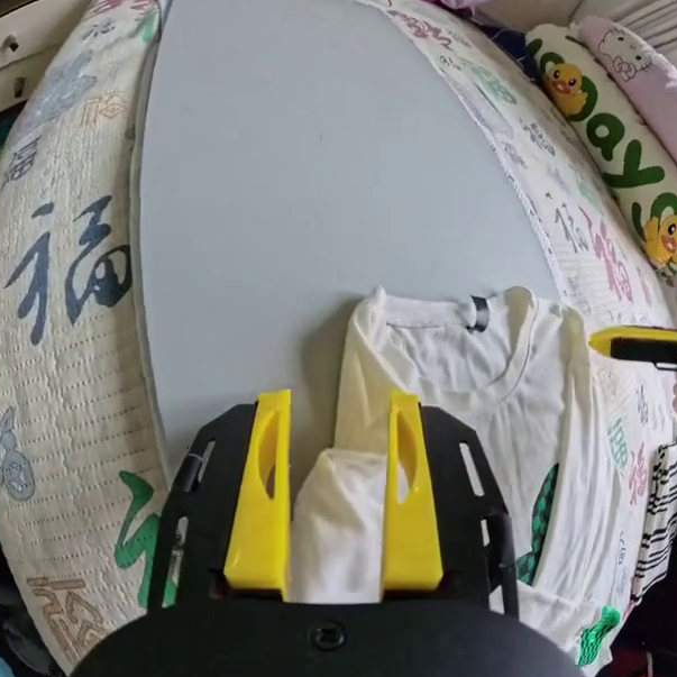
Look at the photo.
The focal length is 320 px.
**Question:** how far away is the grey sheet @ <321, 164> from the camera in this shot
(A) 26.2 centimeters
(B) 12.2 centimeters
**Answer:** A

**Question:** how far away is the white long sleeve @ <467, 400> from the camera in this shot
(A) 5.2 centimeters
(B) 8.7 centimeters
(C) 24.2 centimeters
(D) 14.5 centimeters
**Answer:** C

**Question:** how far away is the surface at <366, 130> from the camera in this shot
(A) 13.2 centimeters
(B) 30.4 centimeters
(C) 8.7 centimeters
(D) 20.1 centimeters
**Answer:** B

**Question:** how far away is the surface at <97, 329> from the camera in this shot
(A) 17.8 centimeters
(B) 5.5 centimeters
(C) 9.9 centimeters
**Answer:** A

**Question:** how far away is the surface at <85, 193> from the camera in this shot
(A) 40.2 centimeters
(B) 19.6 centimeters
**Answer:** B

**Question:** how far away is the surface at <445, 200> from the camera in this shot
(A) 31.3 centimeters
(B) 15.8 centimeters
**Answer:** A

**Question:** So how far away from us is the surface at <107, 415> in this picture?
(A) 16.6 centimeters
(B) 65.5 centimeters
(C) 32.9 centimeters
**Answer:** A

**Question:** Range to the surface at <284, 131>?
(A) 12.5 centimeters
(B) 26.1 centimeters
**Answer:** B

